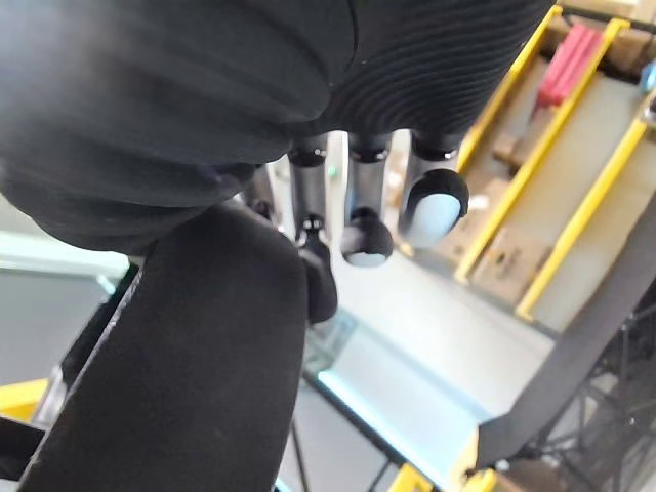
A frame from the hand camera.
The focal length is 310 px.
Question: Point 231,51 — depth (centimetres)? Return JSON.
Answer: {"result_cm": 4.2}

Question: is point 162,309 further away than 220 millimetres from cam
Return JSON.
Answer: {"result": false}

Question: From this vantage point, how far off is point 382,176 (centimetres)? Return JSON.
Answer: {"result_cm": 12.7}

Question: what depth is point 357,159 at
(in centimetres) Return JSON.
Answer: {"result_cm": 12.0}

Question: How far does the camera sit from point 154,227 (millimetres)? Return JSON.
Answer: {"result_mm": 67}

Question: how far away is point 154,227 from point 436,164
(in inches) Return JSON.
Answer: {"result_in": 3.7}

